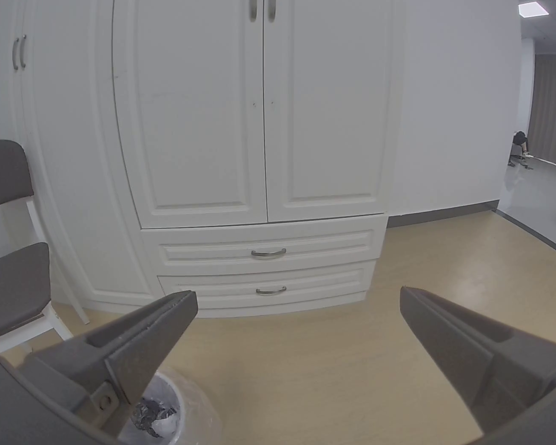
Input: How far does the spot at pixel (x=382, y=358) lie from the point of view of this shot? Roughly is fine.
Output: I'd estimate 69 centimetres.
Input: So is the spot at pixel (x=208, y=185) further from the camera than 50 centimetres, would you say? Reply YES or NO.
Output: YES.
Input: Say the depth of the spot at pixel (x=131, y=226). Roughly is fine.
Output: 63 centimetres from the camera.
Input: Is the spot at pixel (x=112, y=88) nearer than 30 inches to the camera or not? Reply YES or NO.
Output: YES.
